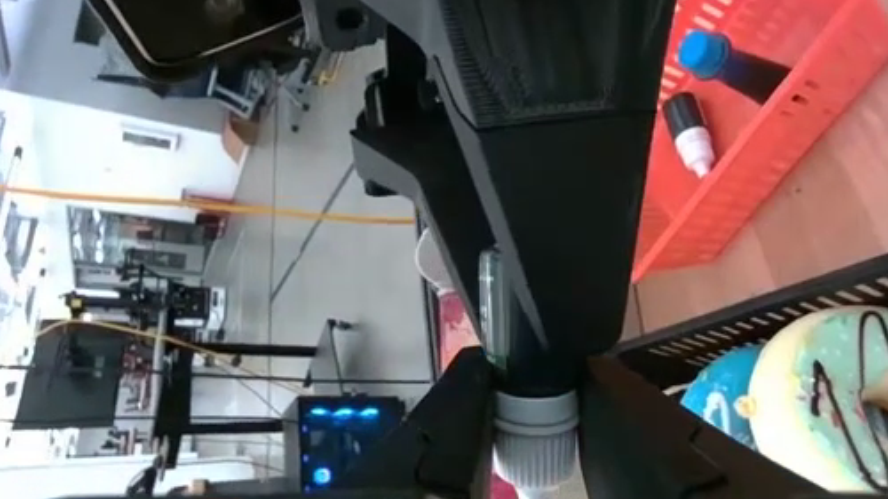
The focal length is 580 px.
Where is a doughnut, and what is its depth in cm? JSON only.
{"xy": [860, 366], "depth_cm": 18.8}
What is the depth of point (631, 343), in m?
0.275
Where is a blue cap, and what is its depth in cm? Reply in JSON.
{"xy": [704, 52], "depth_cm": 23.7}
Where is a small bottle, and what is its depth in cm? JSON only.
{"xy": [753, 75], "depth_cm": 24.6}
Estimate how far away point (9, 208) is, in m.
3.981
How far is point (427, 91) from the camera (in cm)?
15.9
